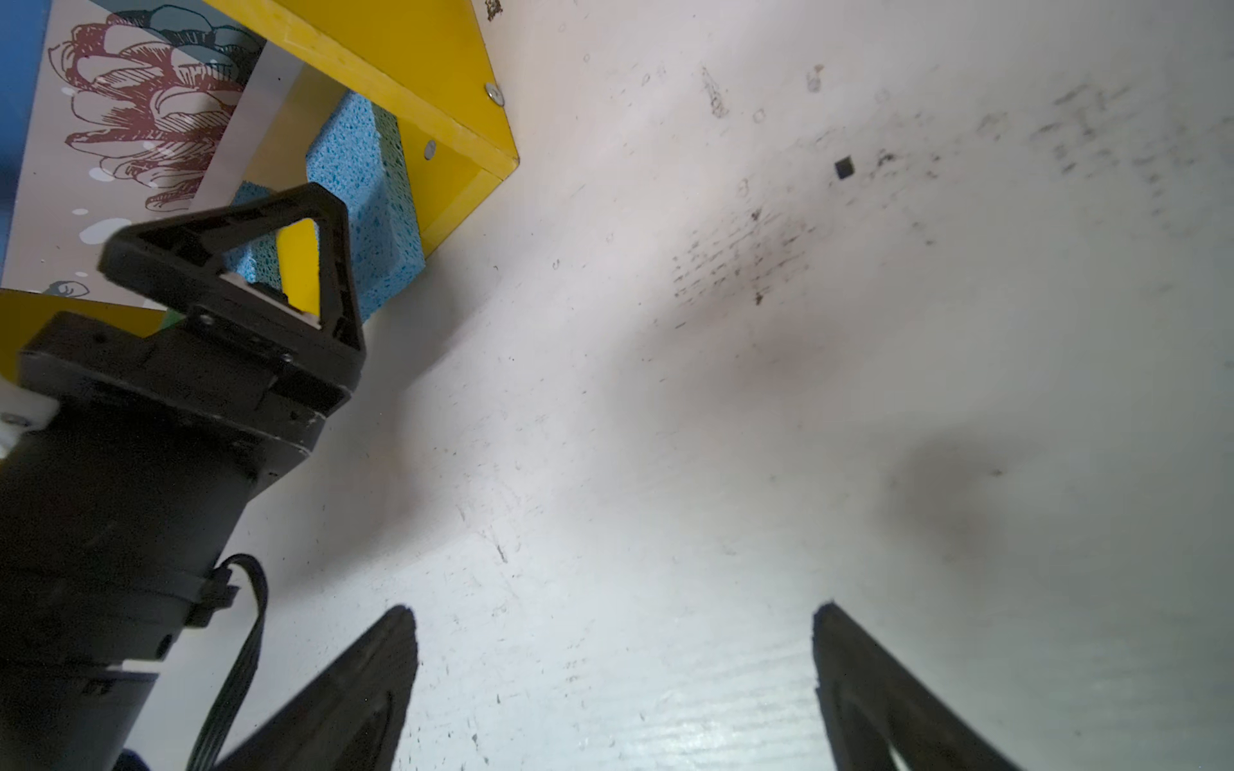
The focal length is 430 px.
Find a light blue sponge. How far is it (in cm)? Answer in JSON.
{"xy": [357, 164], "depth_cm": 23.3}
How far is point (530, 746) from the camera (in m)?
0.18
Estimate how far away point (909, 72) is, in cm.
12.0
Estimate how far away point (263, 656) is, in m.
0.32
